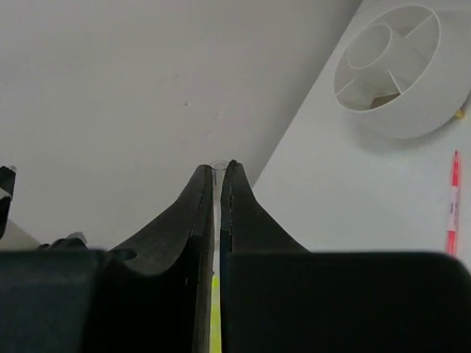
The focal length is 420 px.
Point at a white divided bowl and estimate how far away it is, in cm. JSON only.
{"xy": [408, 56], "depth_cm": 46.3}
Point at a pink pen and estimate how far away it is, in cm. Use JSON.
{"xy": [453, 219], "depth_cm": 42.3}
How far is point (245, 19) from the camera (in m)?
0.729
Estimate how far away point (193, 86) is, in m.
0.717
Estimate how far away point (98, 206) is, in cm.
69.4
